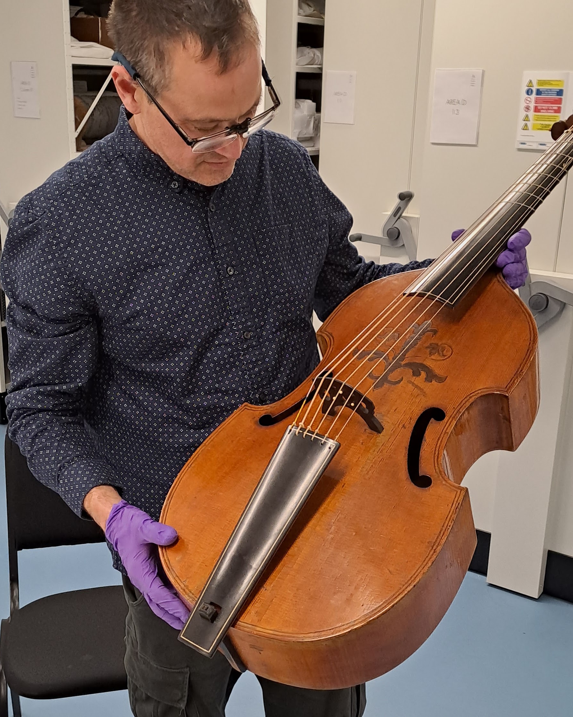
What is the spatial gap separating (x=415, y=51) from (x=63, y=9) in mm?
1265

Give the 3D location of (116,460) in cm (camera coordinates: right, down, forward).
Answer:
(-27, 16, 125)

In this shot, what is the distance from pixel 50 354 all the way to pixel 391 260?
1.88m

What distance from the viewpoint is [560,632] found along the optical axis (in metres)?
2.34

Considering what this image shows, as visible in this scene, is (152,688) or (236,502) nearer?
(236,502)

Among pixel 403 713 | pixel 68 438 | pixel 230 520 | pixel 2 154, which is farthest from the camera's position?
pixel 2 154

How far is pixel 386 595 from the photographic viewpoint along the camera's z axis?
32.2 inches

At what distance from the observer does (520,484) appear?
7.79 ft

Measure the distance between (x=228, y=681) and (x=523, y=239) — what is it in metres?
0.90

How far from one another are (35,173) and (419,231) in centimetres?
157

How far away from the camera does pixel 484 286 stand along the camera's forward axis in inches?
51.9

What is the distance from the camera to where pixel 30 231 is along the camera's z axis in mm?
1110

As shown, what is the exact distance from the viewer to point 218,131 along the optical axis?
1.03m

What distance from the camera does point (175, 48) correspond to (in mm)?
955

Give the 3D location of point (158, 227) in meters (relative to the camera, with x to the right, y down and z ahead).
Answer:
(-0.19, -0.19, 1.14)

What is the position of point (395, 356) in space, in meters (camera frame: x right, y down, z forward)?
(0.17, 0.00, 1.20)

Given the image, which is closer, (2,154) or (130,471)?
(130,471)

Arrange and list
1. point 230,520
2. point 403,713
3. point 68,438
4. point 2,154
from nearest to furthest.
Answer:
point 230,520, point 68,438, point 403,713, point 2,154

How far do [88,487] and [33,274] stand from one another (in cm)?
31

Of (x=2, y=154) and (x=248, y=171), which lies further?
(x=2, y=154)

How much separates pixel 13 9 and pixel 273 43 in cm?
103

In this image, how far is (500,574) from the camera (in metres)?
2.50

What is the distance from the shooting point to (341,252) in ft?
4.62
